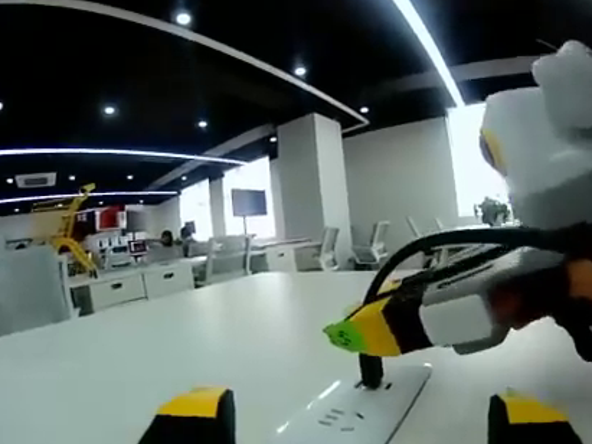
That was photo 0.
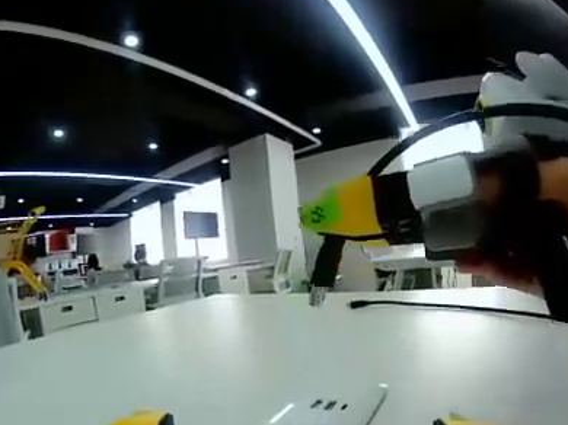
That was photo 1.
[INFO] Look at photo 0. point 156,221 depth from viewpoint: 6.63 meters
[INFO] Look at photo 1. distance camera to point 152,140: 4.32 meters
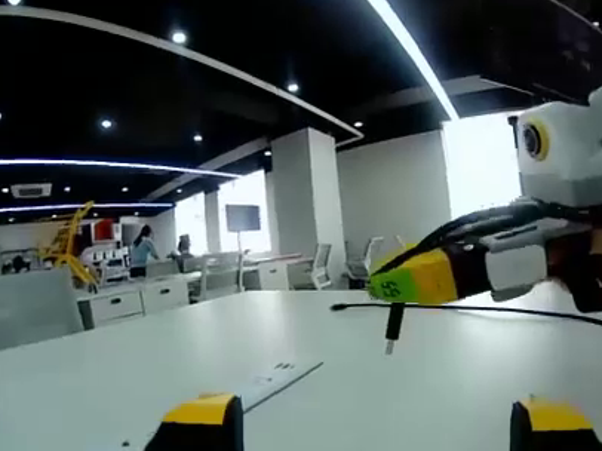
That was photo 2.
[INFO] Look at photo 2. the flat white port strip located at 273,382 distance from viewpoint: 0.29 meters
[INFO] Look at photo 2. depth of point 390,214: 4.99 meters
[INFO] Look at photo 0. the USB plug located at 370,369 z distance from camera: 0.17 meters
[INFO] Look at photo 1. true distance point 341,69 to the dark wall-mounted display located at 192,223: 2.63 meters
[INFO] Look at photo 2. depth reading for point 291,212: 4.61 meters
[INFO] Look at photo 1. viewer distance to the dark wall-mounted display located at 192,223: 3.88 meters
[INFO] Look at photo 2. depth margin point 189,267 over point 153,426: 4.21 meters
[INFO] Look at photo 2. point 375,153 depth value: 5.20 meters
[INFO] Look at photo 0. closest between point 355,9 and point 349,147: point 355,9
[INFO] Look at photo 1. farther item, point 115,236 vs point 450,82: point 115,236
